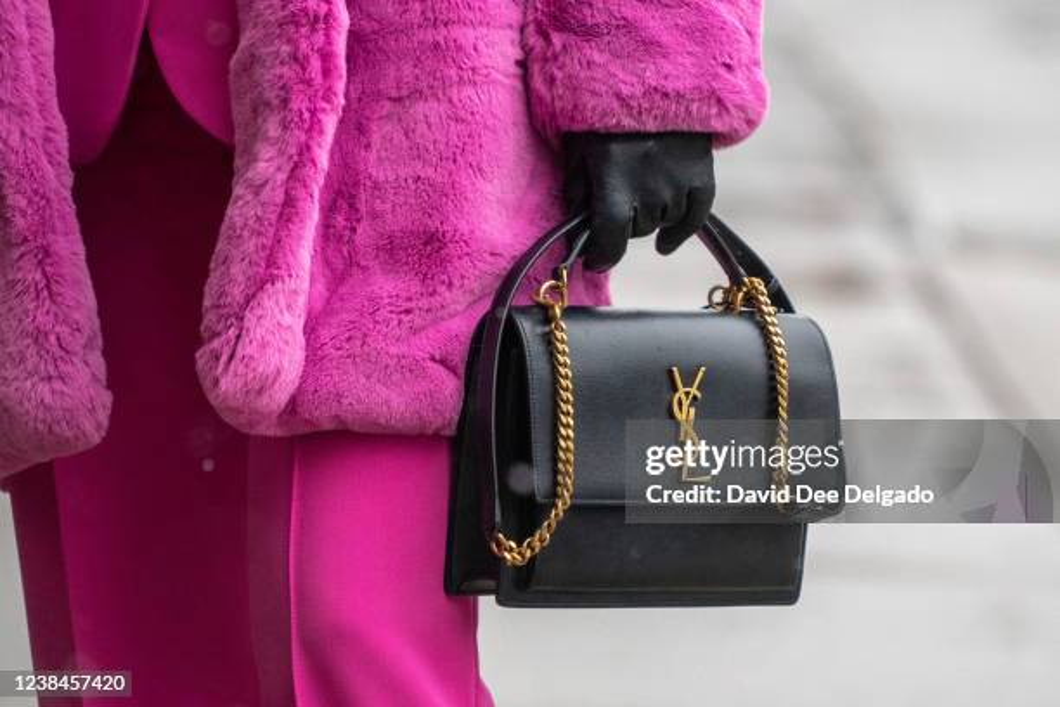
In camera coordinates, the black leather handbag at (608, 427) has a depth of 5.5 ft.
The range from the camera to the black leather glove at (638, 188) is 5.4 ft.
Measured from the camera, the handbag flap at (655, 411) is 5.5 ft away.
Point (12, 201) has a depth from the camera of 5.5 ft.
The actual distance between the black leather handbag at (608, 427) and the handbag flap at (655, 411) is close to 0.1 ft.
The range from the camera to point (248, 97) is 5.4 ft.
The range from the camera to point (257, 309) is 5.2 ft.
